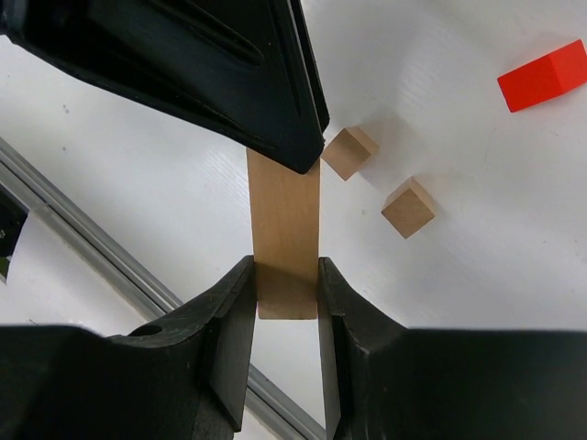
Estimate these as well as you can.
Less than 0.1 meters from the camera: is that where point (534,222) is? No.
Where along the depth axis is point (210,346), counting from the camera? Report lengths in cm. Approx. 6.9 centimeters.
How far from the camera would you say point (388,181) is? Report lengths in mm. Approx. 274 millimeters.
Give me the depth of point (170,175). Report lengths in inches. Approx. 13.1 inches.
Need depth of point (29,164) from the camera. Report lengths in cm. Approx. 38.6 centimeters.
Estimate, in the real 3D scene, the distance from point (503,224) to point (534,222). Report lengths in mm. Approx. 20 millimeters.
